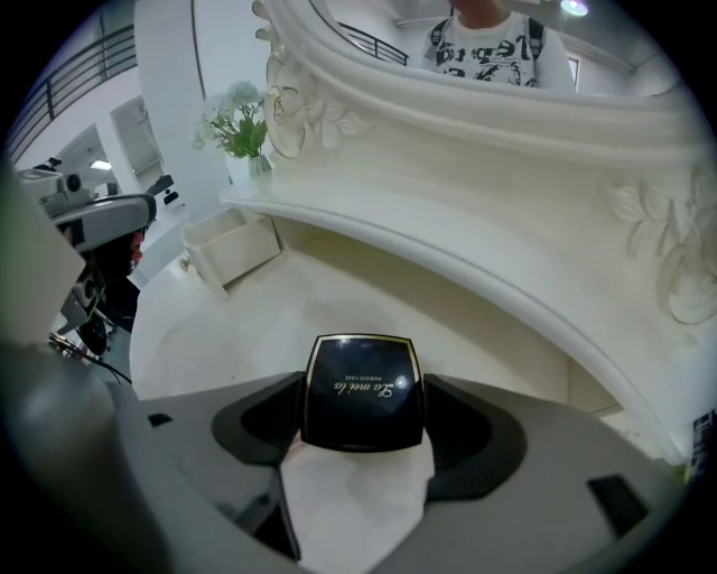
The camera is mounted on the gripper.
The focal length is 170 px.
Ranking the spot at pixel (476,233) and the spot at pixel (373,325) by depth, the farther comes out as the spot at pixel (373,325).
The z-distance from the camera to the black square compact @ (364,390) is 10 cm.
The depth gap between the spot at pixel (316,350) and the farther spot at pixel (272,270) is 11 cm.
